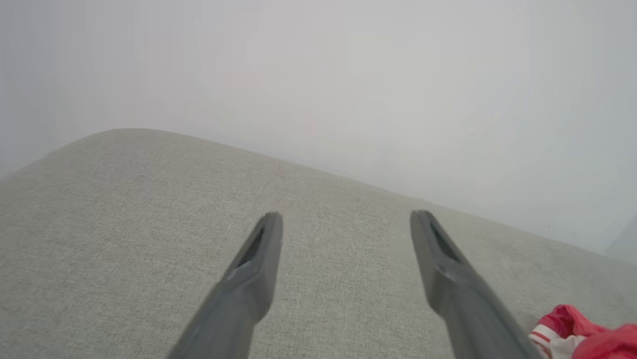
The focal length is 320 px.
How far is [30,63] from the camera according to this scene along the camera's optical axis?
1.970 ft

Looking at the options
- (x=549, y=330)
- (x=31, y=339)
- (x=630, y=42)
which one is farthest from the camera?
(x=630, y=42)

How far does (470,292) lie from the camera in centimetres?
7.0

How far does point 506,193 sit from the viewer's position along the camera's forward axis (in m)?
0.663

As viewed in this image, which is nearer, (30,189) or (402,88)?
(30,189)

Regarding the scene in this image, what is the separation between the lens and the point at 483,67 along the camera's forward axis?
1.788 feet

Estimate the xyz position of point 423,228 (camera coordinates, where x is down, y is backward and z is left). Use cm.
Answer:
(1.4, -9.1, -3.0)

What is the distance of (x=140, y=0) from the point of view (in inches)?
21.14

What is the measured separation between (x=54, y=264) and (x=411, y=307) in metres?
0.284

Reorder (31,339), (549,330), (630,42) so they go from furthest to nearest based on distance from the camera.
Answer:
(630,42)
(549,330)
(31,339)

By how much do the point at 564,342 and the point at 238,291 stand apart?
0.302 metres

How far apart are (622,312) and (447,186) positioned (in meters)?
0.360

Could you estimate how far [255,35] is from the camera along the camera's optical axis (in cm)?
55.1

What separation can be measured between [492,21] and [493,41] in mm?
31

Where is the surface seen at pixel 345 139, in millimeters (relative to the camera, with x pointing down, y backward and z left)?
(-79, -629, -53)

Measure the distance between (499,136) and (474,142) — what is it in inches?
1.90

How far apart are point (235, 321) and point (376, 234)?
30.6 cm

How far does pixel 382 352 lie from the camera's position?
9.46 inches

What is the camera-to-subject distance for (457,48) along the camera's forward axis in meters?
0.532

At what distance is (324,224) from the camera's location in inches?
14.25

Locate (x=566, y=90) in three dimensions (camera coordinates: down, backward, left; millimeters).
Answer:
(-166, -551, -463)

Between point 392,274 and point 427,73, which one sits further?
point 427,73

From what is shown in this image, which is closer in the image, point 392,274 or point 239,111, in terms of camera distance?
point 392,274
